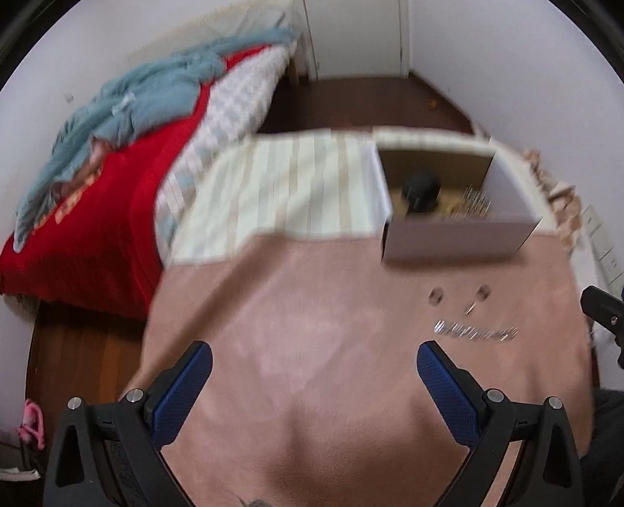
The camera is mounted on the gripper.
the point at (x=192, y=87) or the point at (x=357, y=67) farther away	the point at (x=357, y=67)
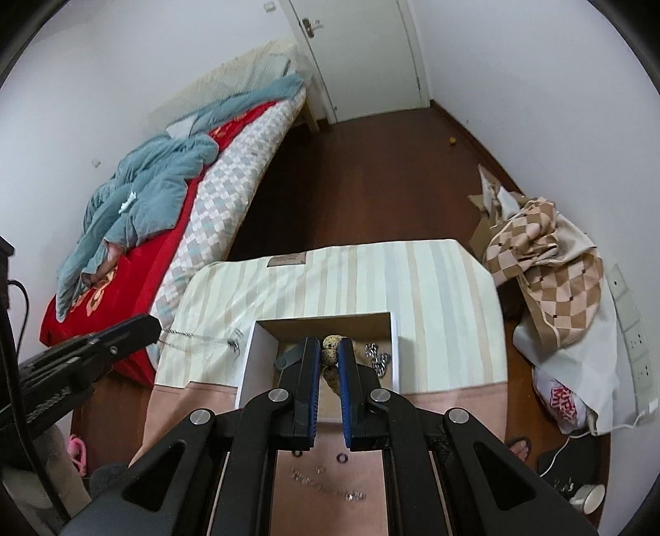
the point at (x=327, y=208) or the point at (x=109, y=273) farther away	the point at (x=327, y=208)
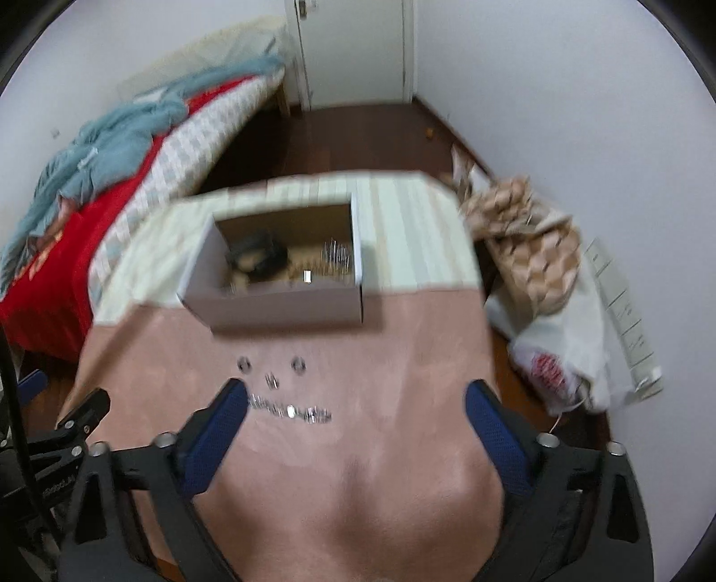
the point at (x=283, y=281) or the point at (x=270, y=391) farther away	the point at (x=283, y=281)
